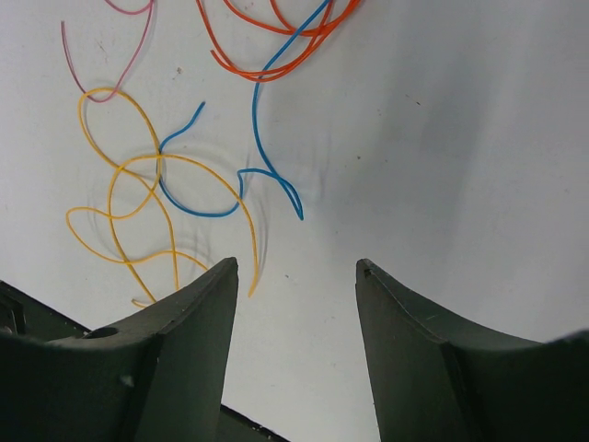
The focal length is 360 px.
depth of the spot at pixel column 243, row 116: 0.21 meters
estimated depth of the spot at pixel column 456, row 427: 0.06 meters
distance camera to the spot at pixel column 444, row 72: 0.16 meters
front-most of the spot at pixel column 244, row 281, the spot at pixel column 350, row 193: The spot at pixel column 350, row 193
depth of the spot at pixel column 333, row 276: 0.21 meters
range the spot at pixel column 243, row 116 to the spot at pixel column 244, row 281: 0.11 meters
